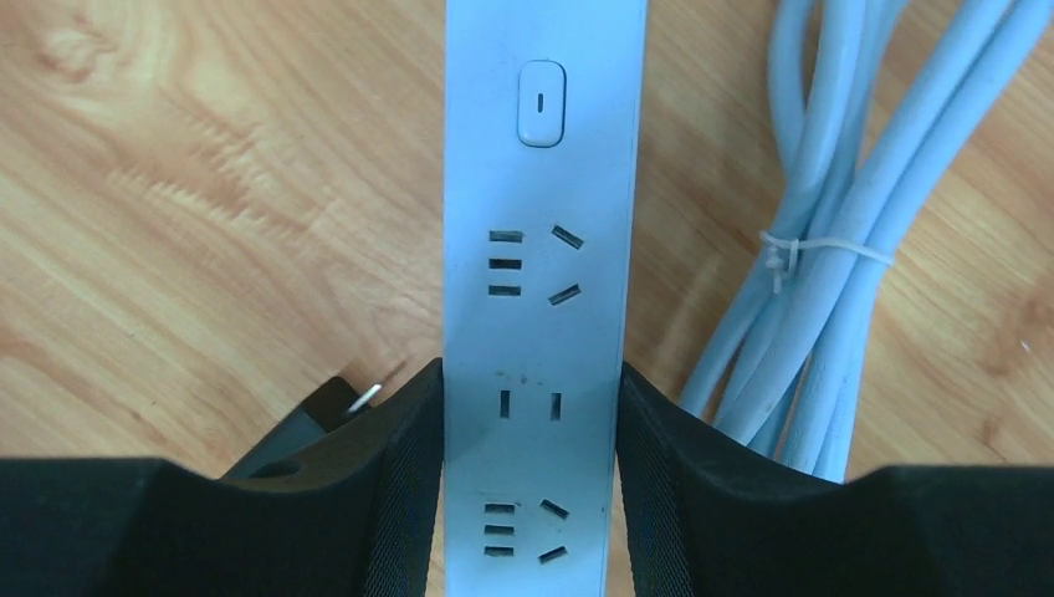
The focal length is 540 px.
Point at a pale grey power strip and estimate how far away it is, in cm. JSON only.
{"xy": [543, 55], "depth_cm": 11.4}
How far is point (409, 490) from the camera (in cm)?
9.2
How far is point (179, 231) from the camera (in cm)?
15.8
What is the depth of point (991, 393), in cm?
15.4
